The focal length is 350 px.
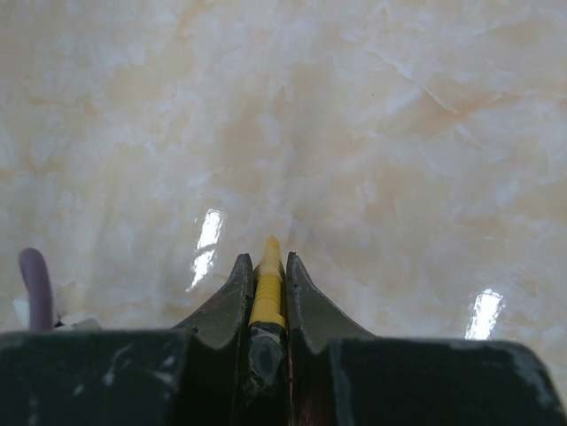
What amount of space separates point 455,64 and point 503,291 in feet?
0.458

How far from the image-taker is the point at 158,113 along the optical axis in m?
0.264

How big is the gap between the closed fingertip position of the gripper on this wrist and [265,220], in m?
0.091

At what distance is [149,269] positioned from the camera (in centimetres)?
25.8

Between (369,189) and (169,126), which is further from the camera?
(169,126)

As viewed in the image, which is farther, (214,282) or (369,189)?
(214,282)

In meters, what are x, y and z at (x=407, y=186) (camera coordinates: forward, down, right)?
(0.216, -0.018, 0.078)

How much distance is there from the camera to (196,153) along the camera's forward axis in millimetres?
254

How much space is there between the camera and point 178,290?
0.251 m

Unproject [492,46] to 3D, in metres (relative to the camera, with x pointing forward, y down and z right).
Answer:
(0.208, -0.103, 0.127)

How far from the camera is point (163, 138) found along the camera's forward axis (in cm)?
26.1

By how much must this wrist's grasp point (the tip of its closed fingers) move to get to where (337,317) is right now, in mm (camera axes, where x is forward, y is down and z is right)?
(-64, 5, 17)

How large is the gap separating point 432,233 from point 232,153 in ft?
0.469

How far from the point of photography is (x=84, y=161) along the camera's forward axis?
27.8 cm

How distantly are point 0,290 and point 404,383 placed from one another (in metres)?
0.366

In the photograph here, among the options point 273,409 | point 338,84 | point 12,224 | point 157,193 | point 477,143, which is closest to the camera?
point 273,409

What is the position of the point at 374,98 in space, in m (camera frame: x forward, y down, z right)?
(0.224, -0.076, 0.059)

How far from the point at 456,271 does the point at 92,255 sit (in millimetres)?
262

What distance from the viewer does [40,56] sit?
29.6 cm

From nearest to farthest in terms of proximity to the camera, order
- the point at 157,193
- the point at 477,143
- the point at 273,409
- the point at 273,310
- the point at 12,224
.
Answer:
1. the point at 273,409
2. the point at 273,310
3. the point at 477,143
4. the point at 157,193
5. the point at 12,224

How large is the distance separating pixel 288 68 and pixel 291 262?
161mm

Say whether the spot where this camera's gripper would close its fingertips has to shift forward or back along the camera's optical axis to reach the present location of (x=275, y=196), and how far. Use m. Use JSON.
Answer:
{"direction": "forward", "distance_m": 0.088}

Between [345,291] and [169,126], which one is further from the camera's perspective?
[169,126]

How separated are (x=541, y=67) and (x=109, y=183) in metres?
0.303

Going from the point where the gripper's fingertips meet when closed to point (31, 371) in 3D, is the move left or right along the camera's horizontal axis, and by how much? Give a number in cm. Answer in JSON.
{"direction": "left", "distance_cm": 2.0}

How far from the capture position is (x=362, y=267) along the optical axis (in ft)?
0.721

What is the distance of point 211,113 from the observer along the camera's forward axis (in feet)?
0.828
